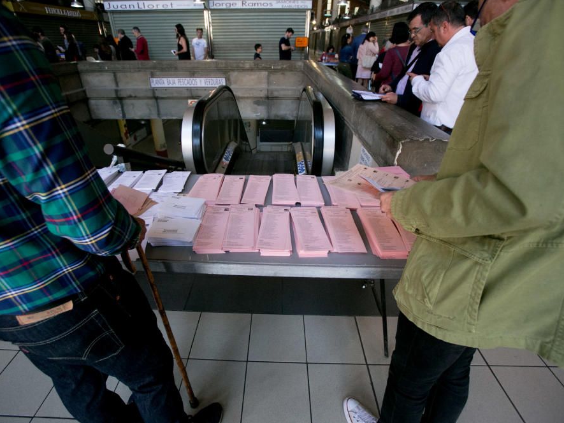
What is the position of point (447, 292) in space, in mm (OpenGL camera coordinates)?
(473, -231, -872)

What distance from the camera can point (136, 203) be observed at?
4.52ft

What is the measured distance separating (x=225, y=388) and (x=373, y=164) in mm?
1937

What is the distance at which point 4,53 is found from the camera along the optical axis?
0.61m

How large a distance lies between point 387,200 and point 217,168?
337 cm

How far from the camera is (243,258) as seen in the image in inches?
53.5

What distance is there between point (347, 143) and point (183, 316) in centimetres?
232

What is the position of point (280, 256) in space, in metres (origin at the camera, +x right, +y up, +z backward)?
(-0.01, -0.21, -1.39)

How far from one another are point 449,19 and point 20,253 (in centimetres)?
297

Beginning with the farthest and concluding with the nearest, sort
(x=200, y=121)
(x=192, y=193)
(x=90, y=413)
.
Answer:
(x=200, y=121)
(x=192, y=193)
(x=90, y=413)

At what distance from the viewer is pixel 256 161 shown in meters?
5.08

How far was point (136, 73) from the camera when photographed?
7.82m

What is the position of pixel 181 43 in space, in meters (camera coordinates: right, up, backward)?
(-2.90, 4.83, -8.63)

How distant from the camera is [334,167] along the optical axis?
12.7ft

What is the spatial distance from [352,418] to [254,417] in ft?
1.86

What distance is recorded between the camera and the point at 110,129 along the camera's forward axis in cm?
1121

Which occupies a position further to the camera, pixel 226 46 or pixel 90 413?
pixel 226 46

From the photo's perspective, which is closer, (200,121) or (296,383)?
(296,383)

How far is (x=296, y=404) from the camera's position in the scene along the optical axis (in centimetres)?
184

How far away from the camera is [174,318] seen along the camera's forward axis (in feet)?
7.85

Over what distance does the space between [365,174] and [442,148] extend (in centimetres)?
50

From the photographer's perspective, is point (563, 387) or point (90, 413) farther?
point (563, 387)

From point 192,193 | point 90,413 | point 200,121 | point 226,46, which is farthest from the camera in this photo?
point 226,46
